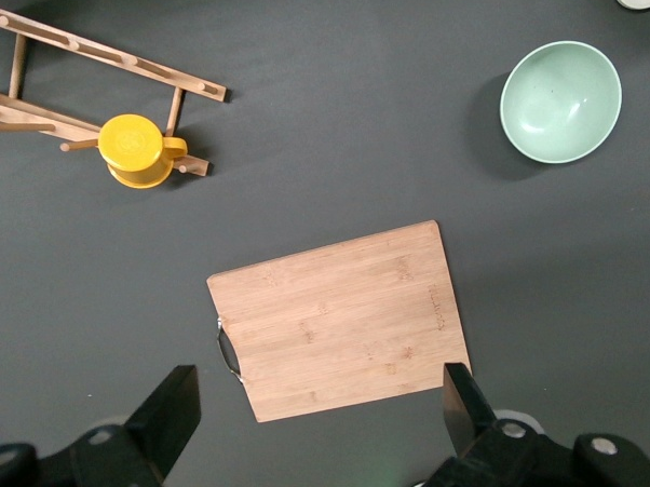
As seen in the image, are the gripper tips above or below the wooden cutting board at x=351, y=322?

The gripper tips appear below the wooden cutting board at x=351, y=322 in the image.

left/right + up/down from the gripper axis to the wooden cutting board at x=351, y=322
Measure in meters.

Aligning the claw with the wooden cutting board at x=351, y=322 in the end effector's frame takes 0.013 m to the right and 0.101 m down.

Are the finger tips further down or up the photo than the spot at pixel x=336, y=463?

In the photo, the finger tips appear further up.

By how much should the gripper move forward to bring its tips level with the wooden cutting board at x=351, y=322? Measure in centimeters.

For the fingertips to be even with the wooden cutting board at x=351, y=322, the arm must advance 41.8 cm.

